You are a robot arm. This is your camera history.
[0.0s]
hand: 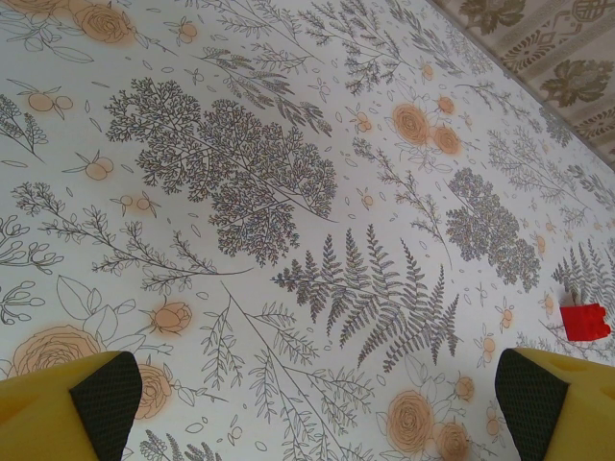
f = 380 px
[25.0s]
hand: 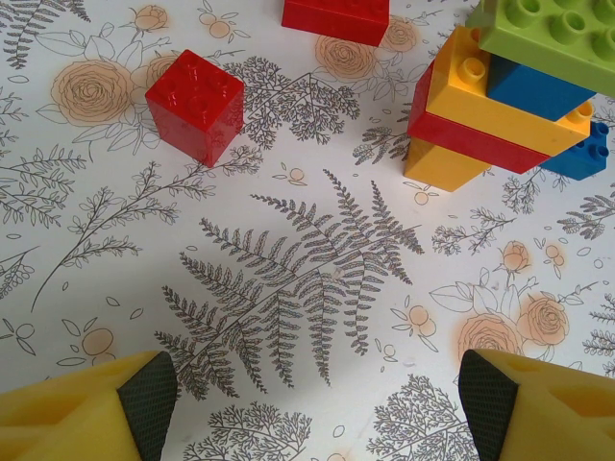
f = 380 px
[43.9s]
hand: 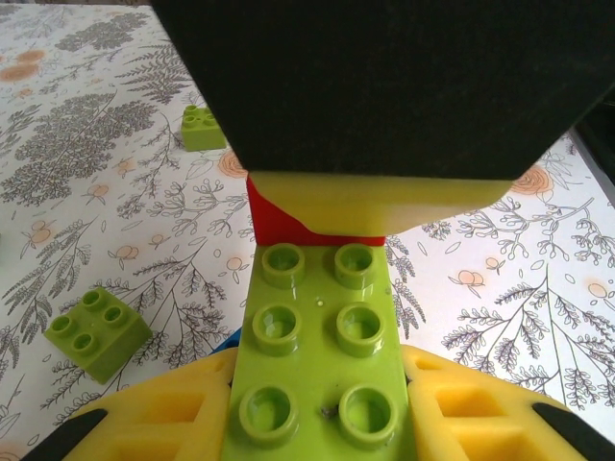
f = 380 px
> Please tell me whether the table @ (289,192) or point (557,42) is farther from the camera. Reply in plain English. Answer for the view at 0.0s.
I'd go with point (557,42).
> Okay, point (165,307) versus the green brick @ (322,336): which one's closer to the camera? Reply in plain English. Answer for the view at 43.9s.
I'd say the green brick @ (322,336).
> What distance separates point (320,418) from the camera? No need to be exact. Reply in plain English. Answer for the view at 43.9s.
Approximately 6 centimetres.
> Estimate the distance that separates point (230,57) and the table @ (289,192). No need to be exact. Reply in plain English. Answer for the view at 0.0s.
approx 11 centimetres
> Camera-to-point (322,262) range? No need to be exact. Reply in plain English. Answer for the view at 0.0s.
I'd say 26 centimetres.
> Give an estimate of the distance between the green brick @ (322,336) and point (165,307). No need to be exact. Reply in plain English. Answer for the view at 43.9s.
Best guess: 15 centimetres.
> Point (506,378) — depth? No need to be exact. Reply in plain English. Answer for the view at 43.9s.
Estimated at 17 centimetres.
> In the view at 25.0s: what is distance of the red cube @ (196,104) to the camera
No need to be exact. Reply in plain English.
Approximately 16 centimetres.
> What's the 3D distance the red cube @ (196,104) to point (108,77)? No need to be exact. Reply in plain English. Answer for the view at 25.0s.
Close to 8 centimetres.
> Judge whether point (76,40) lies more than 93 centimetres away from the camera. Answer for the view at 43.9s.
No.
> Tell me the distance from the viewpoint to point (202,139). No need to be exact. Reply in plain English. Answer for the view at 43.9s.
29 centimetres from the camera.
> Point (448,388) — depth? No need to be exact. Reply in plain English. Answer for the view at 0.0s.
28 centimetres or so.
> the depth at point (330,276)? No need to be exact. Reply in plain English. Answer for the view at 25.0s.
Close to 19 centimetres.
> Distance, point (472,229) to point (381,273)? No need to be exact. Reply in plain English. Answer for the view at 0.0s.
About 11 centimetres.
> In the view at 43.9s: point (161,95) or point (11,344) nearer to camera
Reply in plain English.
Point (11,344) is closer.
